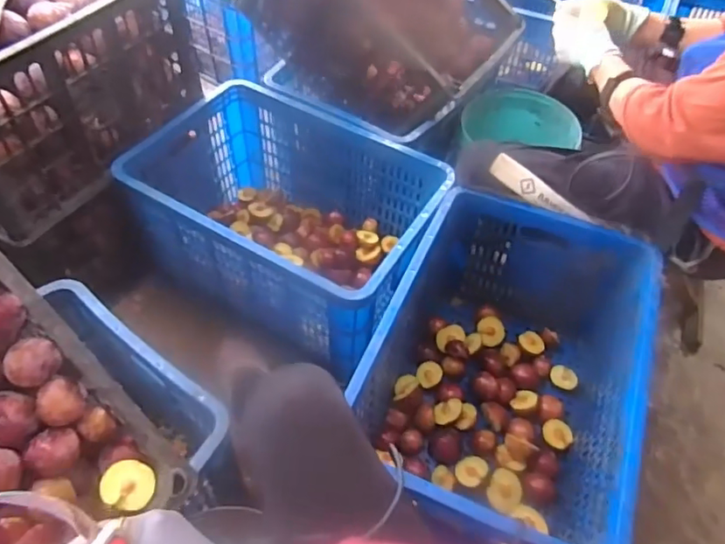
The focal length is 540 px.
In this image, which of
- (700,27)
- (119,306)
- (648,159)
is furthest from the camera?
(119,306)

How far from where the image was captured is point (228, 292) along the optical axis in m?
1.073

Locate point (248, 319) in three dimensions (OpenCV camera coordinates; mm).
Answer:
(-232, 97, 1098)

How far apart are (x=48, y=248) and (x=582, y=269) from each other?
1.033m

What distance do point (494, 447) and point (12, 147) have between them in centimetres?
93.4

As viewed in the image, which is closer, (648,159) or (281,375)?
(281,375)

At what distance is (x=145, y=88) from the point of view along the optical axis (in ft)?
3.355

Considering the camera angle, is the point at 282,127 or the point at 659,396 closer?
the point at 659,396

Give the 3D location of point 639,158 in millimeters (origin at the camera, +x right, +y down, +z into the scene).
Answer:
(461, -188, 894)

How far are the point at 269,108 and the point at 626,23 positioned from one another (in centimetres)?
72.7

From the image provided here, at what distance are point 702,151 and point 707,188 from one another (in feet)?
0.374

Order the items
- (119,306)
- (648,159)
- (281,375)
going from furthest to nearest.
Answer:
(119,306) → (648,159) → (281,375)

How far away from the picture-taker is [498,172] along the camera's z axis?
0.947m

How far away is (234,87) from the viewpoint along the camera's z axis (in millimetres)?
1171

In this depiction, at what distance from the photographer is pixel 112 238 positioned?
3.597ft

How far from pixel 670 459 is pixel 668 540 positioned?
143 mm

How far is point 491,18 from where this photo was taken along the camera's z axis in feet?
4.184

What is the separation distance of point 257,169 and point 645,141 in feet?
2.784

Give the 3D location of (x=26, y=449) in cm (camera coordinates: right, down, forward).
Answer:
(-36.7, 19.5, 58.7)

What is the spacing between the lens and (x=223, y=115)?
3.934 feet

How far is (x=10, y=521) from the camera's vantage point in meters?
0.565

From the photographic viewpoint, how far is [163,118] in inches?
43.28

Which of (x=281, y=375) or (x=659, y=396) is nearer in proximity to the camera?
(x=281, y=375)
